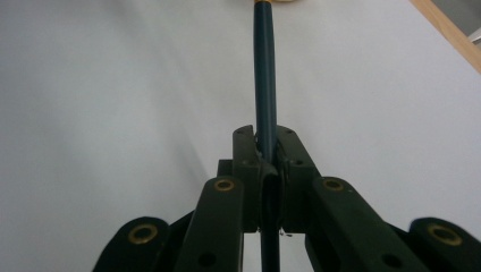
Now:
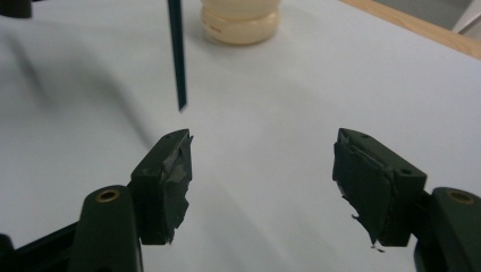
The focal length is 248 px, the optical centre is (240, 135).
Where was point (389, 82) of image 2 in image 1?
[411, 96]
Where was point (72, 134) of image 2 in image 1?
[23, 55]
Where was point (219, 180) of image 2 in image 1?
[203, 167]
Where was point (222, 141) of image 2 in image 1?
[217, 118]
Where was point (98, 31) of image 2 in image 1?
out of view
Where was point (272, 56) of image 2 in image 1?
[298, 23]
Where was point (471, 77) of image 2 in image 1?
out of view
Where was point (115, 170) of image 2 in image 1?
[76, 122]
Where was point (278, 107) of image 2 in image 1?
[289, 92]
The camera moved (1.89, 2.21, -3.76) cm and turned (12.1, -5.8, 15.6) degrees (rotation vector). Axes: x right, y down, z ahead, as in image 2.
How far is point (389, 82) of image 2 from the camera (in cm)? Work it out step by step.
Match in image 1: (411, 96)
Lens distortion: small
Without the rotation = (411, 96) rotated by (-12.1, 5.8, -15.6) degrees = (433, 97)
Parallax in x = 433 - 389 = 44 px
Pixels from centre = 433 - 240 = 193 px
Depth = (focal length * move right - pixels from centre * move ahead) / parallax = (248 * 1.89 - 193 * (-3.76)) / 44 = (468.72 - (-725.68)) / 44 = 1194.4 / 44 = 27.1 cm
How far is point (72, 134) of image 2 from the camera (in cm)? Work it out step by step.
Match in image 1: (23, 55)
Lens distortion: small
Without the rotation = (23, 55) rotated by (-12.1, 5.8, -15.6) degrees = (62, 165)
Parallax in y = 165 - 134 = 31 px
Pixels from centre = 165 - 135 = 30 px
Depth = (focal length * move down - pixels from centre * move ahead) / parallax = (248 * 2.21 - 30 * (-3.76)) / 31 = (548.08 - (-112.8)) / 31 = 660.88 / 31 = 21.3 cm
